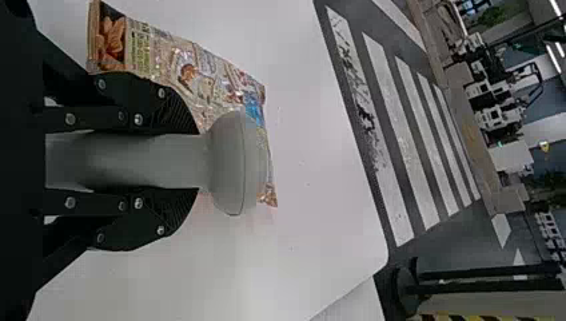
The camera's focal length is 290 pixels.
(1) distance from the surface at (497, 95) to the surface at (382, 300)? Answer in meters.
Solution: My estimate is 8.52 m.
(2) Estimate the distance from the camera to the surface at (256, 237). Answer in meters.
Solution: Around 0.34 m.
(3) Camera-to-surface at (497, 95) range? Answer in meters.
Solution: 8.04 m from the camera.
(4) Depth check: which is nearer the camera, the surface at (534, 178) or the surface at (382, 300)?
Solution: The surface at (382, 300) is in front.
(5) Estimate the distance that separates the surface at (534, 178) and the surface at (494, 190). Answer in meters.
Solution: It's about 7.43 m.
